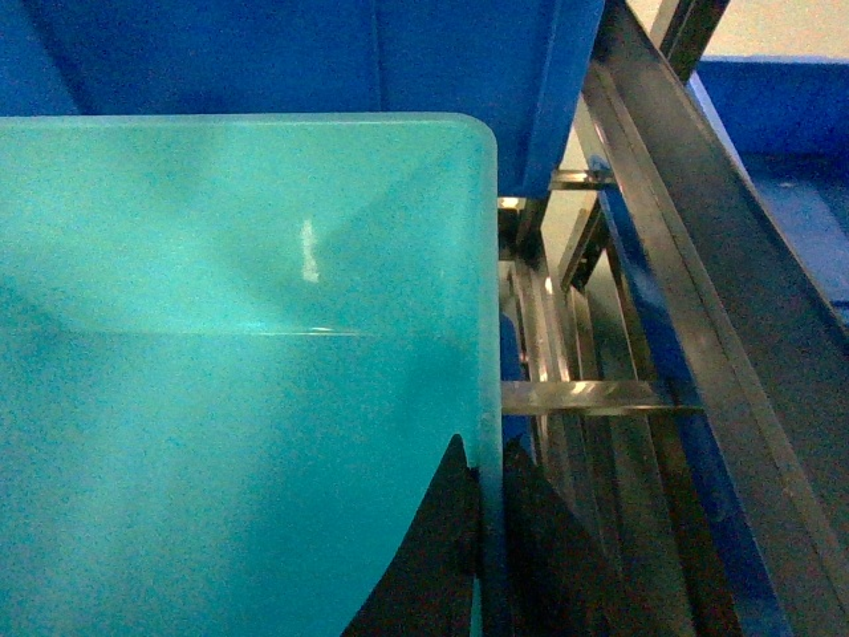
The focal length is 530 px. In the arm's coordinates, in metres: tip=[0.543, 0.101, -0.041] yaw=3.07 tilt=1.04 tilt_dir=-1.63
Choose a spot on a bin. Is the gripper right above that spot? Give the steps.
Bin: pixel (240, 333)
Going straight down, the gripper lands at: (484, 446)
Error right in the image ≈ -0.097 m
Error up in the image ≈ 0.078 m
Image right, in the arm's axes = (cos(yaw), sin(yaw)) = (cos(3.07), sin(3.07)) = (-0.997, 0.072)
Image up, in the arm's axes = (-sin(yaw), cos(yaw)) = (-0.072, -0.997)
Move = error right × image right + error up × image up = -0.097 × (-0.997, 0.072) + 0.078 × (-0.072, -0.997) = (0.091, -0.085) m
New position = tip + move = (0.543, 0.101) + (0.091, -0.085) = (0.634, 0.016) m
Length of the move = √(0.091² + (-0.085)²) = 0.125 m
Lined up (within 0.02 m)? 0.125 ≥ 0.02, so no
